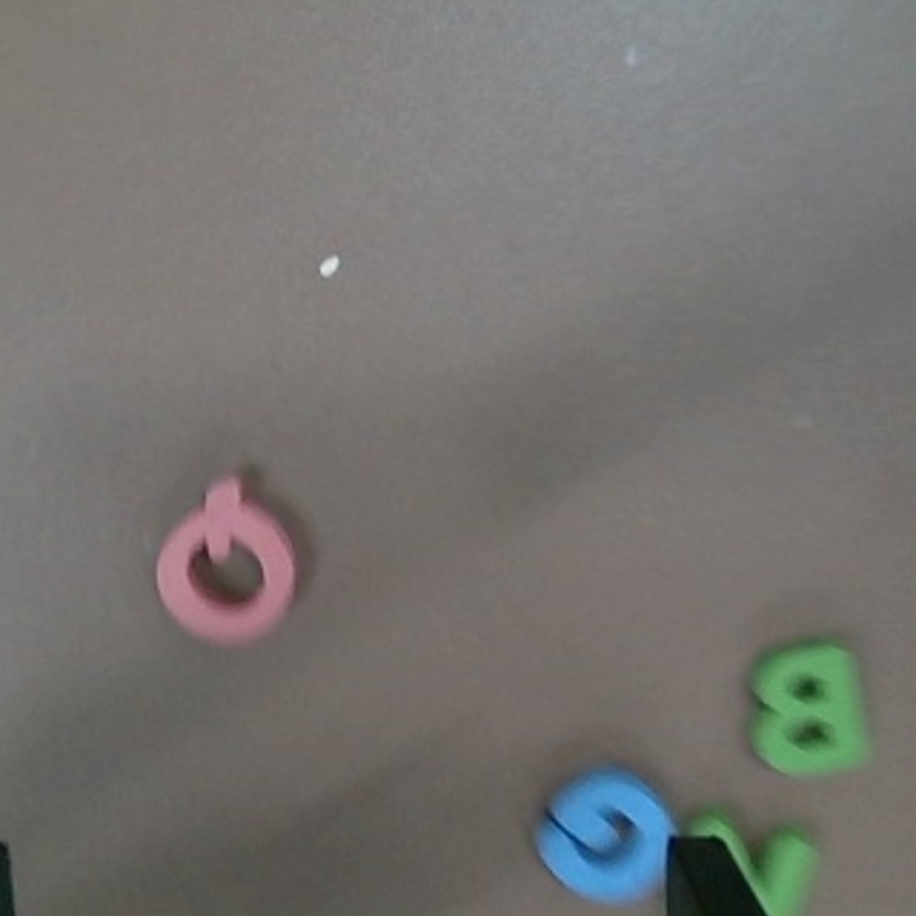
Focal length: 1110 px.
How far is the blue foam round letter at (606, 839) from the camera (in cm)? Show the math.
Actual size ≈ 3.3 cm
Edges: (579, 894), (637, 779)
Apparent size = √((637 - 579)² + (894 - 779)²) = 129 px
Distance = focal length · actual size / apparent size = 1110 · 3.3 / 129 = 28.4 cm
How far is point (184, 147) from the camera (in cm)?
25.3
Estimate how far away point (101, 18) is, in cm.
24.8
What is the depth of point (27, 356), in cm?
26.2
